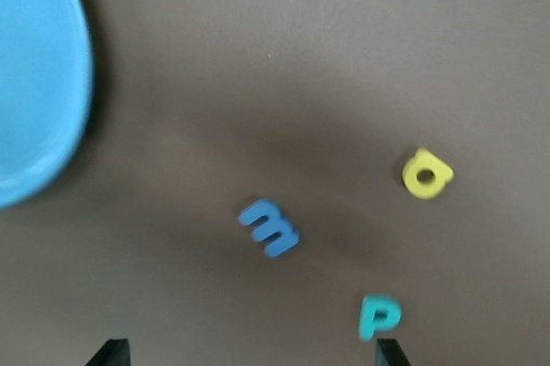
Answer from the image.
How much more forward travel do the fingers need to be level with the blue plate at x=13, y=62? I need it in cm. Around 8.3 cm.
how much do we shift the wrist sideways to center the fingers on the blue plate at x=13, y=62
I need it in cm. 14.2 cm left.
